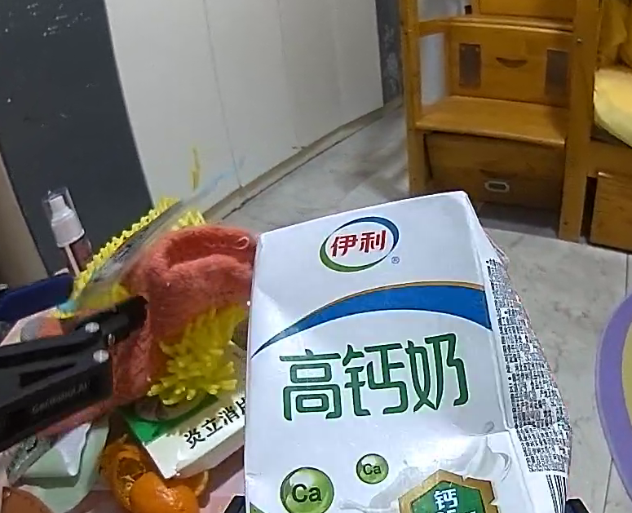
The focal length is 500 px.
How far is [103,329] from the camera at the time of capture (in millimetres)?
216

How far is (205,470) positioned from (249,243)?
11.6 cm

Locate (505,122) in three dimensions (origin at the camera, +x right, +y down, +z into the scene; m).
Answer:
(0.503, -0.395, 1.310)

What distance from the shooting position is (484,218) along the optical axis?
4.585ft

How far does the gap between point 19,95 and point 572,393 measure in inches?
52.09

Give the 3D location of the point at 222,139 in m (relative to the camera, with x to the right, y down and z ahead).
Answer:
(-0.315, -0.396, 1.626)

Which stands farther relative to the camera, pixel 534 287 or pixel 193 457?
pixel 534 287

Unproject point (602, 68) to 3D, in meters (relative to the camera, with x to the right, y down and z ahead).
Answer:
(0.937, -0.721, 1.480)

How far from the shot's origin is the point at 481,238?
131 mm

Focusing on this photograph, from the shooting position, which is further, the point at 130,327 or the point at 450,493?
the point at 130,327

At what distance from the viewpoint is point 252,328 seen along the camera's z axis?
0.133m

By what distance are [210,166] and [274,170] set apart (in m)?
0.344

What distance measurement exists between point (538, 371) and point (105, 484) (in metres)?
0.238

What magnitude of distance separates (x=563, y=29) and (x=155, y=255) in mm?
1525

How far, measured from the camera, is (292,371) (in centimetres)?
12.3

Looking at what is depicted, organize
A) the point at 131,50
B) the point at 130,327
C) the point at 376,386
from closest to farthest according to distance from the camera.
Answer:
the point at 376,386 → the point at 130,327 → the point at 131,50

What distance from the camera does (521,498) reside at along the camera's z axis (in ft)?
0.288

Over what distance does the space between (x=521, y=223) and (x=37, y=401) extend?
4.520ft

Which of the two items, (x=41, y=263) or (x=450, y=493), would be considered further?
(x=41, y=263)

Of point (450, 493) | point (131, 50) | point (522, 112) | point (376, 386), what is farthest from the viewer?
point (522, 112)

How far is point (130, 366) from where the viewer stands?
0.758 feet

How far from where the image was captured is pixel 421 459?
102 mm

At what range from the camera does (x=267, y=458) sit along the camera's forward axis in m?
0.110
